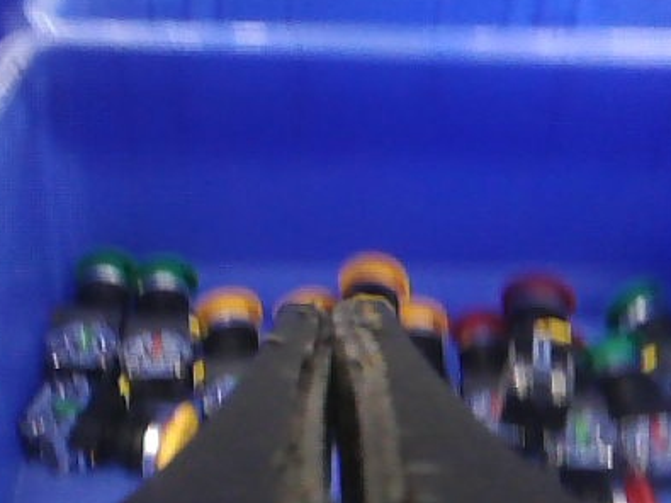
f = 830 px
[request] What's the camera's distance to the spot at (608, 359)?
[reply] 44.8 cm.
[request] What's the range from the camera to the spot at (415, 471)?
[reply] 8.0 cm.
[request] Give me the depth of the spot at (627, 495).
[reply] 39.3 cm.
